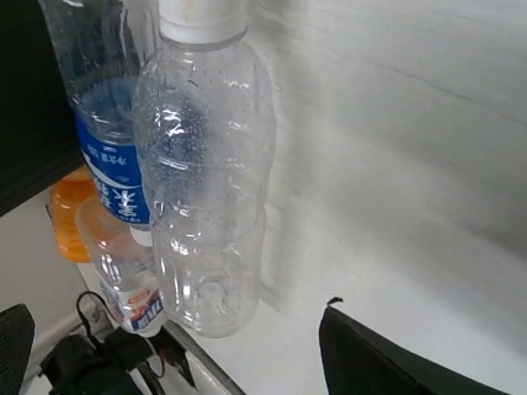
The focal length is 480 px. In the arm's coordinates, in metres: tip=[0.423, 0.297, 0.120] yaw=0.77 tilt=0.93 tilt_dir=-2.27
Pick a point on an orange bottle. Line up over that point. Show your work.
Orange bottle: at (74, 188)
Going straight down, the gripper lands at: (391, 172)
Offset right in the image ≈ -0.256 m
Offset up in the image ≈ -0.206 m
Image right, in the arm's axes = (cos(yaw), sin(yaw)) = (cos(0.77), sin(0.77)) = (0.718, 0.696)
Image up, in the arm's axes = (-sin(yaw), cos(yaw)) = (-0.696, 0.718)
Move = offset right × image right + offset up × image up = -0.256 × (0.718, 0.696) + (-0.206) × (-0.696, 0.718) = (-0.040, -0.326) m
Goal = tip + move = (0.423, 0.297) + (-0.040, -0.326) = (0.383, -0.029) m
Length of the move = √((-0.040)² + (-0.326)²) = 0.328 m
Already lined up (within 0.02 m)? 0.328 ≥ 0.02, so no
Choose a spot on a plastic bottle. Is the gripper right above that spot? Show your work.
Plastic bottle: at (95, 0)
Going straight down, the gripper lands at: (391, 172)
Offset right in the image ≈ -0.126 m
Offset up in the image ≈ 0.028 m
Image right, in the arm's axes = (cos(yaw), sin(yaw)) = (cos(0.77), sin(0.77)) = (0.718, 0.696)
Image up, in the arm's axes = (-sin(yaw), cos(yaw)) = (-0.696, 0.718)
Move = offset right × image right + offset up × image up = -0.126 × (0.718, 0.696) + 0.028 × (-0.696, 0.718) = (-0.110, -0.068) m
Goal = tip + move = (0.423, 0.297) + (-0.110, -0.068) = (0.313, 0.229) m
Length of the move = √((-0.110)² + (-0.068)²) = 0.129 m
Lined up (within 0.02 m)? 0.129 ≥ 0.02, so no
